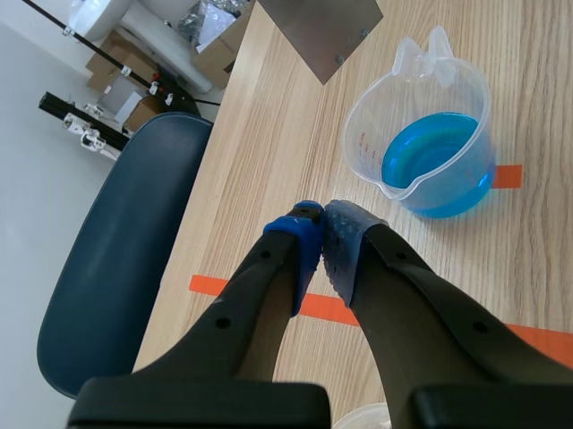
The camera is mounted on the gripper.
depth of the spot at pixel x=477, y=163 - 8.1 in.
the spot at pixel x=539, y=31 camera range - 10.9 in.
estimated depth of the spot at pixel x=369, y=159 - 10.4 in.
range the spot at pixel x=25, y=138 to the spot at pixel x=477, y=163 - 72.8 in.
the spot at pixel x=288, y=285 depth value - 3.8 in.
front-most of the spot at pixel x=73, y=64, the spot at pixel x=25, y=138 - The spot at pixel x=25, y=138.
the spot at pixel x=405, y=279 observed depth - 3.2 in.
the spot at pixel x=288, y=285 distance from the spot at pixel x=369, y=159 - 7.5 in.
